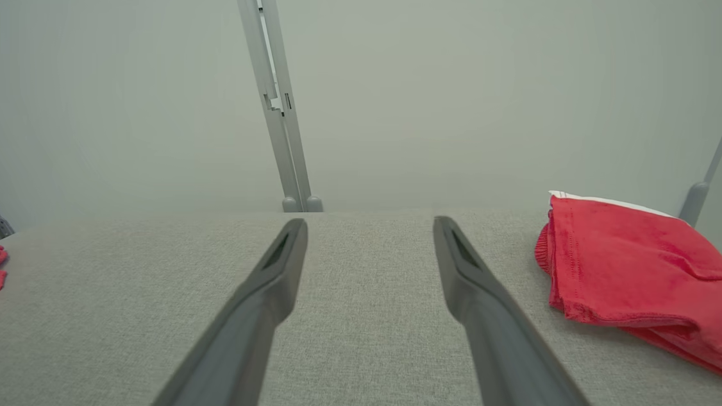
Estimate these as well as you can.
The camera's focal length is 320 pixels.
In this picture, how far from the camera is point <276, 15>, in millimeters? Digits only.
649

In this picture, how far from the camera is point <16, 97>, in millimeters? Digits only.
787

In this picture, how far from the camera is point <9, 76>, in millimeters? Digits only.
761

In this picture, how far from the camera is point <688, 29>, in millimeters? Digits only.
582

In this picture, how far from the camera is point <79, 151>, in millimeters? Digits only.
846

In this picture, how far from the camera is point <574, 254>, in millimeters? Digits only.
280

